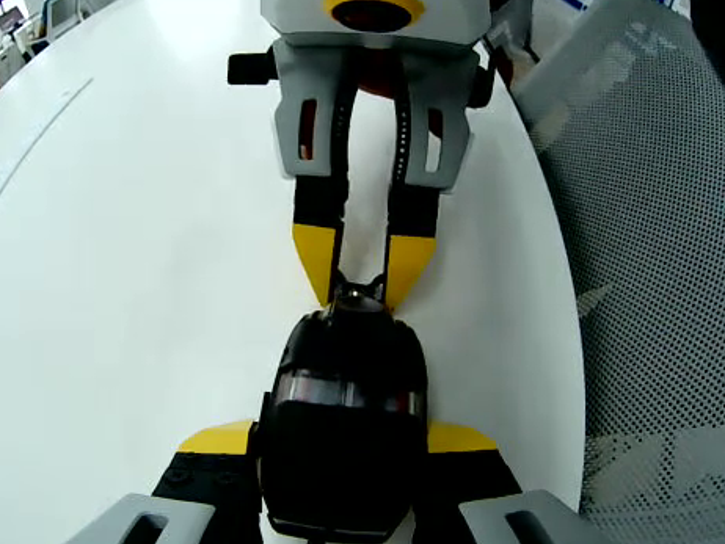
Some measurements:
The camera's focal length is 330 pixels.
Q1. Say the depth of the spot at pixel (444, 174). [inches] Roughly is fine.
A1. About 5 in from the camera.

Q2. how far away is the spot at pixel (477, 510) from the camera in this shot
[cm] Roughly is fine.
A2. 5 cm from the camera.

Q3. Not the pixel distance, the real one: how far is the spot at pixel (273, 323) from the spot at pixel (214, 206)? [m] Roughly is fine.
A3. Straight line: 0.10 m.

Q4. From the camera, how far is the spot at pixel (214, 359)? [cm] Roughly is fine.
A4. I'd say 16 cm.

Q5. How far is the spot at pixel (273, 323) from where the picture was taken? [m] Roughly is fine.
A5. Depth: 0.18 m.

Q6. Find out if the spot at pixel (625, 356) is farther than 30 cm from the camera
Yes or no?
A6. no

